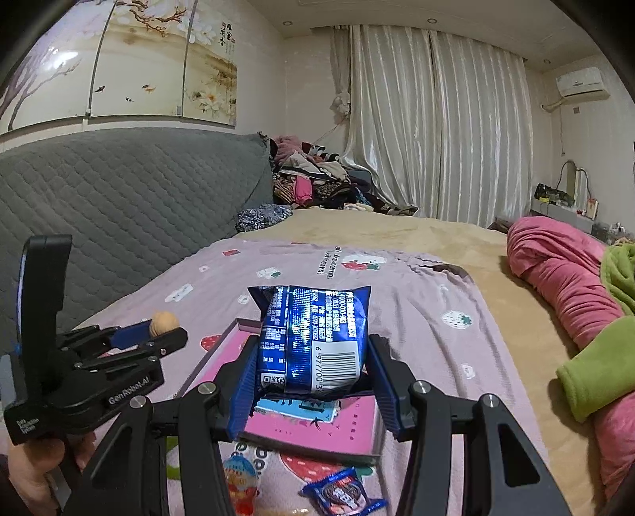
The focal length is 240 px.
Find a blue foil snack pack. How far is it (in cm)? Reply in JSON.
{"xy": [314, 334], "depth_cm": 11.0}
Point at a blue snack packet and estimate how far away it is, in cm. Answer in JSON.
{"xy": [340, 486], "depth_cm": 19.7}
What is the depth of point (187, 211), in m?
0.940
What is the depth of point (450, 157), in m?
2.059
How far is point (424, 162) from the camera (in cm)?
216.8
